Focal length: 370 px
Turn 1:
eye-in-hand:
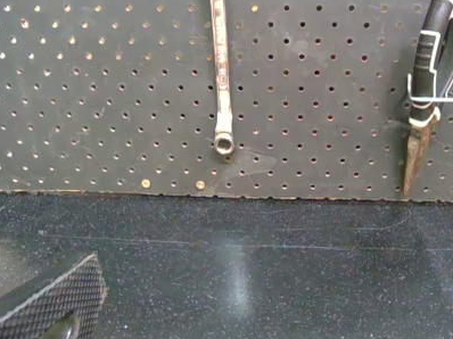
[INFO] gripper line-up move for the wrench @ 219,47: Left: 6 cm / up: 1 cm
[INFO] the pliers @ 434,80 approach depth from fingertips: 20 cm
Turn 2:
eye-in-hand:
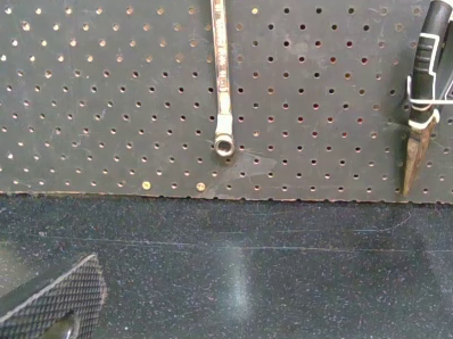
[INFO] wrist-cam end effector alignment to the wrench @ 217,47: Left: 6 cm / up: 1 cm
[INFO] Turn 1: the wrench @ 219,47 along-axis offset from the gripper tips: 23 cm
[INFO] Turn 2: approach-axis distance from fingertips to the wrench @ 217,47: 23 cm
